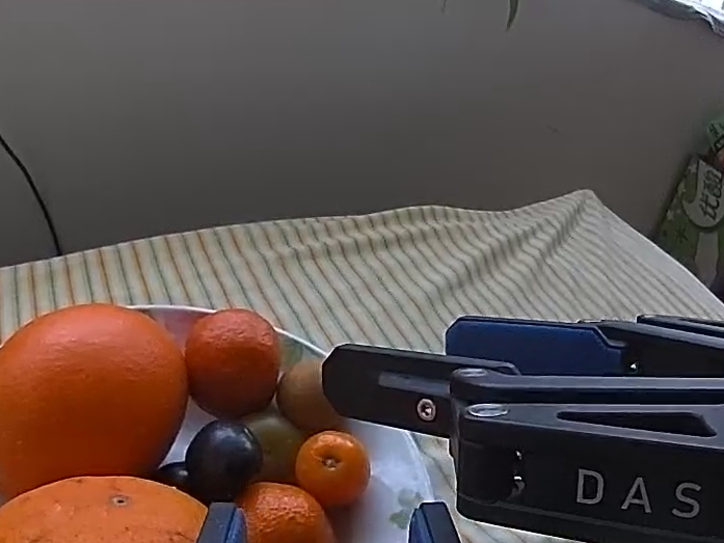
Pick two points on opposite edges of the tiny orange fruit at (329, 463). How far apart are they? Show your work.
Actual size ≈ 2.5 cm
Edges: (304, 441), (363, 493)
Size in pixels = √((363 − 304)² + (493 − 441)²) = 79 px
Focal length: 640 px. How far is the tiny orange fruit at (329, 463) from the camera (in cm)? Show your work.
Distance from the camera = focal length × actual size / size in pixels = 640 × 2.5 / 79 = 20.3 cm
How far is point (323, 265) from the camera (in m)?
0.356
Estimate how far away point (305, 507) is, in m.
0.185
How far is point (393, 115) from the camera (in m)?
0.523
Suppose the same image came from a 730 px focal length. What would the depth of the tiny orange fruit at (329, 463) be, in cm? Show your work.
Distance from the camera = focal length × actual size / size in pixels = 730 × 2.5 / 79 = 23.1 cm
